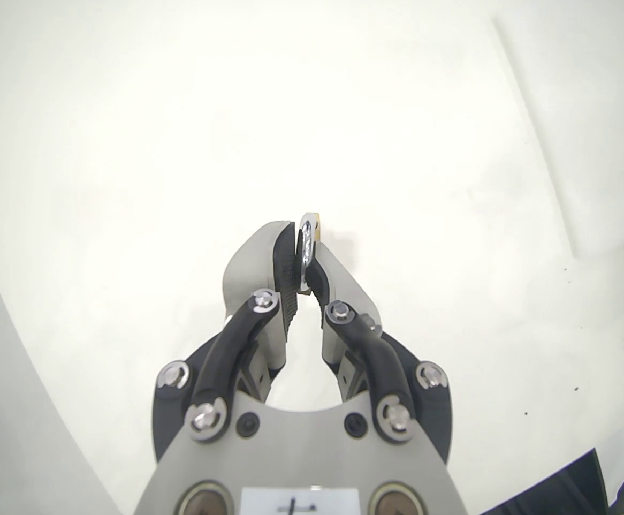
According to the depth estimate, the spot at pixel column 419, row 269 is 18.7 centimetres from the camera.
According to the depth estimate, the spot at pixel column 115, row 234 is 18.0 centimetres from the camera.
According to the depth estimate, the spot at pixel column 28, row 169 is 17.4 centimetres from the camera.
